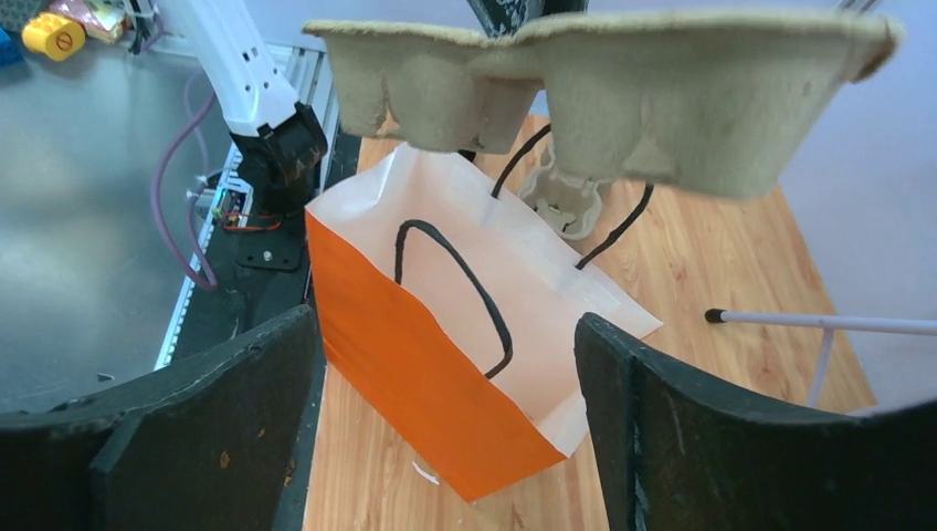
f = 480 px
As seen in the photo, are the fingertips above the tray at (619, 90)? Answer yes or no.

No.

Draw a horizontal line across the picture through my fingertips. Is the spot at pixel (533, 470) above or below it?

In the picture, the spot at pixel (533, 470) is below the fingertips.

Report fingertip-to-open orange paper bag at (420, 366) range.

The separation between the fingertips and the open orange paper bag at (420, 366) measures 6.8 inches.

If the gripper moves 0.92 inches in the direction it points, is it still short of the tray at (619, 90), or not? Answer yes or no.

yes

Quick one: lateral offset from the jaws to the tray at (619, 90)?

The arm's lateral step to align the jaws with the tray at (619, 90) is 2.0 inches to the right.

